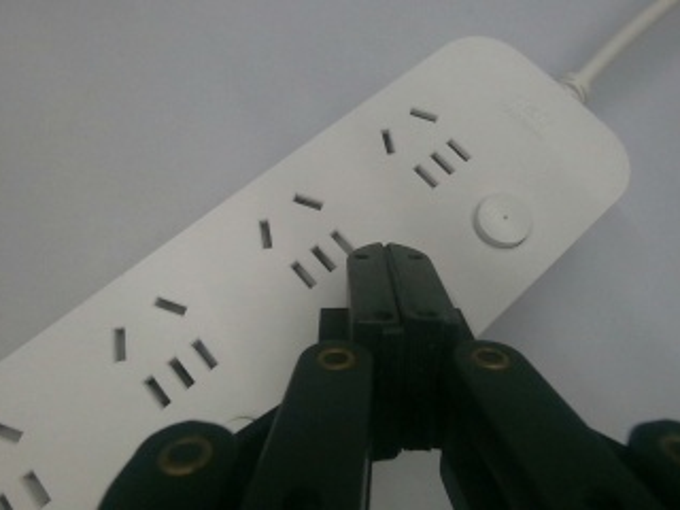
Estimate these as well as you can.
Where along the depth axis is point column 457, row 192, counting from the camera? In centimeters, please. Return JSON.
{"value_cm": 12.2}
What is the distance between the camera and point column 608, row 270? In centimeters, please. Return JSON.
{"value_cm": 15.1}
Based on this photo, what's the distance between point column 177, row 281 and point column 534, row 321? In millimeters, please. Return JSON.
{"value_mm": 106}
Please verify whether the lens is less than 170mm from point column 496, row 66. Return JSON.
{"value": true}
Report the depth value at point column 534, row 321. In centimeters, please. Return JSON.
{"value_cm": 14.4}
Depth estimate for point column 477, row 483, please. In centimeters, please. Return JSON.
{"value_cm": 6.3}
